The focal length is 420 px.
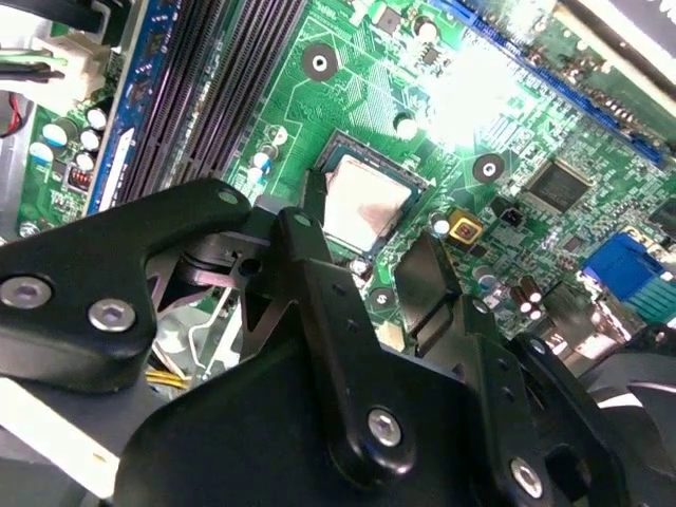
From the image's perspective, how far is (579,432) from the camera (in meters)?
0.10

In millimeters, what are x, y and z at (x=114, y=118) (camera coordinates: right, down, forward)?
(-63, -37, 118)

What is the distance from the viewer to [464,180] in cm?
16.4

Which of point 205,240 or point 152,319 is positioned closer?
point 152,319

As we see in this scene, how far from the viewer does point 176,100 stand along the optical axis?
0.14m

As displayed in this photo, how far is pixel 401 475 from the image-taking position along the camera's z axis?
6.1 cm

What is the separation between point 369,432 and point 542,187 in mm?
137

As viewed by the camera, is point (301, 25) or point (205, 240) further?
point (301, 25)

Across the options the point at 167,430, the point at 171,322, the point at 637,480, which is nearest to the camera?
the point at 167,430

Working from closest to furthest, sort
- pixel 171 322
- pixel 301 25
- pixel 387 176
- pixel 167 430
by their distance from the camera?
pixel 167 430, pixel 301 25, pixel 387 176, pixel 171 322

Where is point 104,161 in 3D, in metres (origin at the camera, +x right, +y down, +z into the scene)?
(-0.071, -0.027, 0.126)

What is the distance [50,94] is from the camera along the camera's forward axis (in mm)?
123

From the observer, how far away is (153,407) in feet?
0.22

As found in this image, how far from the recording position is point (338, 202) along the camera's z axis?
163 mm

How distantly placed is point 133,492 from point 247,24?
0.13 meters

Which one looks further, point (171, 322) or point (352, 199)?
point (171, 322)

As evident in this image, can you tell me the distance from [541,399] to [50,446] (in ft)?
0.35

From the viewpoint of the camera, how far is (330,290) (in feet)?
0.28

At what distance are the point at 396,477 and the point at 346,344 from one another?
0.02 m

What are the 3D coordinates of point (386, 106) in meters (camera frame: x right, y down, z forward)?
(0.018, -0.051, 0.149)

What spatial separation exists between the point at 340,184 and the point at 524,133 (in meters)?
0.07

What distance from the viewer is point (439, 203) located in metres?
0.17
